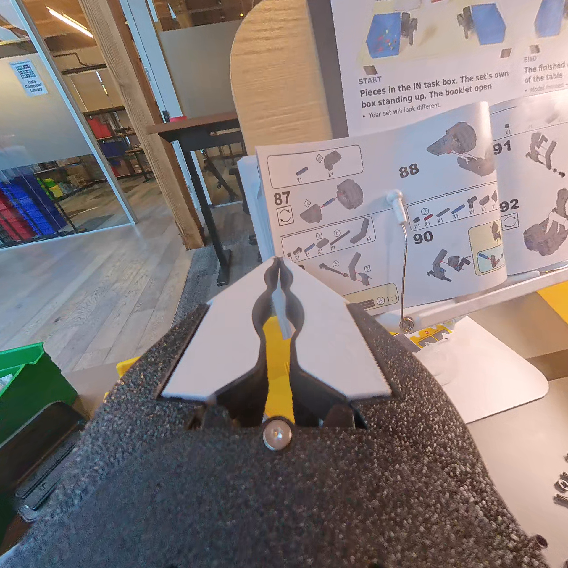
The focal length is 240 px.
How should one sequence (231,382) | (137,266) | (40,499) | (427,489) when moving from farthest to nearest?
1. (137,266)
2. (40,499)
3. (231,382)
4. (427,489)

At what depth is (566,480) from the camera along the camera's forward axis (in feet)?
0.690

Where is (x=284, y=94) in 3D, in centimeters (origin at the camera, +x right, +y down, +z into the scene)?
(0.0, -12.1, 15.2)

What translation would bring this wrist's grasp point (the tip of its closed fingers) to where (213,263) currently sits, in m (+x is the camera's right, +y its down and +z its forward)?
(-0.616, -0.163, 1.937)

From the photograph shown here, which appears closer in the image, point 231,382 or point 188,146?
point 231,382

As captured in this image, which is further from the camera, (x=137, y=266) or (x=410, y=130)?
(x=137, y=266)

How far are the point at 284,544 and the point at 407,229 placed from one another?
18.0cm

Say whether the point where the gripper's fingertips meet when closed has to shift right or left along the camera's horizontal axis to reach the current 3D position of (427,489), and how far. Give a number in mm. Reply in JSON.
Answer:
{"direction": "right", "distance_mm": 27}

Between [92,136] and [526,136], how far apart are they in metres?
4.027

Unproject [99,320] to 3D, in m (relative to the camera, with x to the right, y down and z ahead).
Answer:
(-1.278, 0.255, 1.652)

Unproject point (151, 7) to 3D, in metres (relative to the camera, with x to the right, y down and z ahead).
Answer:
(-1.358, -2.821, 2.434)

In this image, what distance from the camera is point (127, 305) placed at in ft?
5.793

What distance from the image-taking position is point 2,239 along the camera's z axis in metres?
3.446

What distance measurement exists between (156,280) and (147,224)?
1754 mm

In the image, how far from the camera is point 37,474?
9.03 inches

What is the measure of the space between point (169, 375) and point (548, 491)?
33.5 centimetres

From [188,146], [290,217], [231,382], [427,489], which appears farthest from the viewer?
[188,146]

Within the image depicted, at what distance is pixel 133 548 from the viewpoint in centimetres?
3.8

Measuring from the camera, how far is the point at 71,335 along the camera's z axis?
61.48 inches

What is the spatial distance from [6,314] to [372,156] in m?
2.912

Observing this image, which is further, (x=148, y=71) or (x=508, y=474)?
(x=148, y=71)

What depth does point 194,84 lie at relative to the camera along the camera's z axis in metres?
2.750

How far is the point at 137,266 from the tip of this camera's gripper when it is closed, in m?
2.551

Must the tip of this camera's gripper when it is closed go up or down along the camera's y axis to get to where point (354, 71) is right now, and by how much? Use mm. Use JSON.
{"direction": "up", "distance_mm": 125}

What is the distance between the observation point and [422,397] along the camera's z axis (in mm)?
64

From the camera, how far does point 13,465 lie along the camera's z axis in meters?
0.229

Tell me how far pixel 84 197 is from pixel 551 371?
655.6 centimetres
